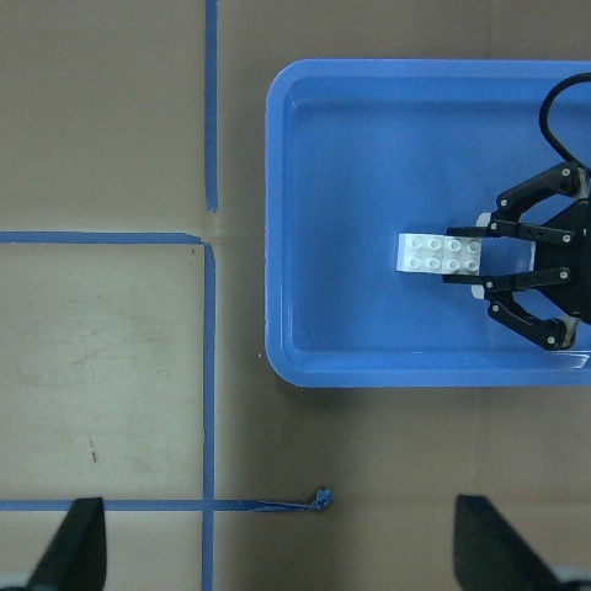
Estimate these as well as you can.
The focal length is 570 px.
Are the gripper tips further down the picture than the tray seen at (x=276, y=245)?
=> yes
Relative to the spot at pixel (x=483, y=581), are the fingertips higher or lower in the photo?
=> higher
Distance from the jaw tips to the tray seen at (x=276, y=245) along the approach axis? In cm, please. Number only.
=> 31.4
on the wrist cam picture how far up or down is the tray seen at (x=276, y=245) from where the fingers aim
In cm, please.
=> up 6.5
